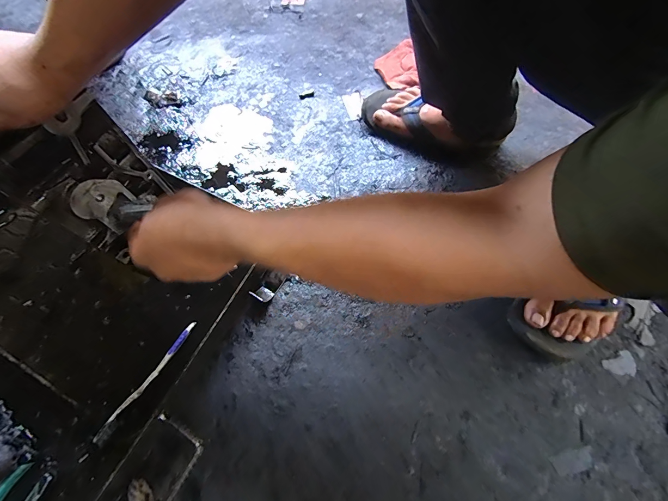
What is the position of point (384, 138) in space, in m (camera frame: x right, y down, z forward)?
(0.098, -0.221, 0.624)

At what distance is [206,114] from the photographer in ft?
2.147

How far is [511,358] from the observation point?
1.496 feet

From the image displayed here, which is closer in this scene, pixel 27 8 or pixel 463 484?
pixel 463 484

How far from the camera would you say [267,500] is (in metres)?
0.399

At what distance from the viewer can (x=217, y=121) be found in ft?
2.111

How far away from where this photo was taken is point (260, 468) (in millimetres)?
412

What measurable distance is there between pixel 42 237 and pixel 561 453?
819 millimetres

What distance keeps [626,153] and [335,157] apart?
1.629ft

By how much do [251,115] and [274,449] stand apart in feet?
1.939

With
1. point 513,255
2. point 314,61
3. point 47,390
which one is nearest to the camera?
point 513,255

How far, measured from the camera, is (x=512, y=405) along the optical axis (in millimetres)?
436

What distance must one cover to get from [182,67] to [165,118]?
0.473 ft

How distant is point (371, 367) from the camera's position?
1.514 feet

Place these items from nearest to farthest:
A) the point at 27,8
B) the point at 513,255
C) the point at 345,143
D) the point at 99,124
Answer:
1. the point at 513,255
2. the point at 99,124
3. the point at 345,143
4. the point at 27,8

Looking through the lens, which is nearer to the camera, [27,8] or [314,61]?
[314,61]

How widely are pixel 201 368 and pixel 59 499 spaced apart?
212mm

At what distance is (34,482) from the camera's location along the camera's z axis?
1.315ft

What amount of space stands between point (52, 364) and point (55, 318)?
0.222 feet

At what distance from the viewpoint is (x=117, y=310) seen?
0.484 m

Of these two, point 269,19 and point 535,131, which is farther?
point 269,19

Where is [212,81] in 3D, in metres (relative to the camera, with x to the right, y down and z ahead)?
(-0.269, -0.373, 0.690)

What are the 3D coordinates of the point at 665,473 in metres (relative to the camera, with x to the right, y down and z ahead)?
(0.397, 0.267, 0.401)
